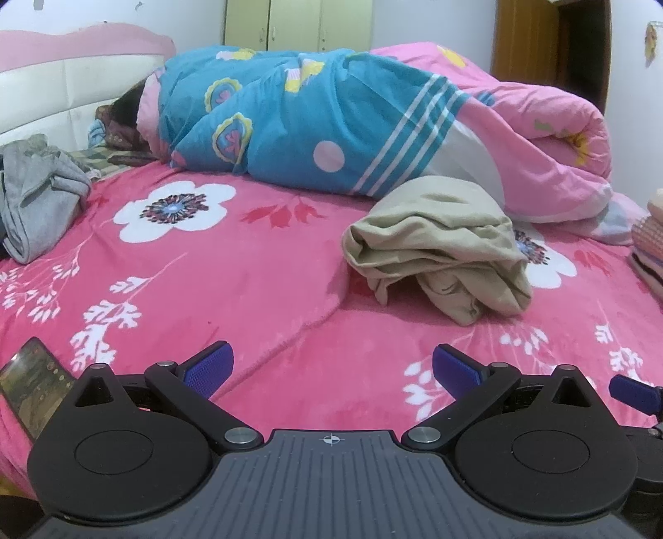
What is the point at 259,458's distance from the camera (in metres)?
0.058

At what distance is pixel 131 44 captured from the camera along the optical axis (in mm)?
758

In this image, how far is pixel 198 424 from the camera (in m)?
0.067

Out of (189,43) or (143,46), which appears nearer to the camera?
(143,46)

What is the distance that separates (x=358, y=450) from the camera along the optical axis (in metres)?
0.061

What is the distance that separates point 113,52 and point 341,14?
175.8cm

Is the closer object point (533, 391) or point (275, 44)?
point (533, 391)

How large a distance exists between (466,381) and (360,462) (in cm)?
6.4

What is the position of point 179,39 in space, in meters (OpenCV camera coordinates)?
(-0.684, -1.053, 0.987)

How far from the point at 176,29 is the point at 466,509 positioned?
5.365ft

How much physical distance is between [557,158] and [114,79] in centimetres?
128.3

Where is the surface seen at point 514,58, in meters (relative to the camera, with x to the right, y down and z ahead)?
(1.434, -1.650, 1.654)

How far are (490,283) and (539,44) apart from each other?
273.7cm

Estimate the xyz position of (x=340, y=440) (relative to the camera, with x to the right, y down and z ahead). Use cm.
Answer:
(0.3, 4.0, 6.5)

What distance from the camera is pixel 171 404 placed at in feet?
0.244

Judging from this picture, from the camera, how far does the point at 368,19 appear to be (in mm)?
1715

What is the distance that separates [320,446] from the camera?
0.205 feet

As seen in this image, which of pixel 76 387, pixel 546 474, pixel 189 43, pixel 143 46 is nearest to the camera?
pixel 546 474

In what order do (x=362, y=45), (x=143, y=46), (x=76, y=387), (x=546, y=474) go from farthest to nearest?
(x=362, y=45)
(x=143, y=46)
(x=76, y=387)
(x=546, y=474)

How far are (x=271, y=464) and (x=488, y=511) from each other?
0.150ft

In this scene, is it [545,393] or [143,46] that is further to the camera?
[143,46]

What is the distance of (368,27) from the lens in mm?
1755

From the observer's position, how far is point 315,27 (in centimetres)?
182.6
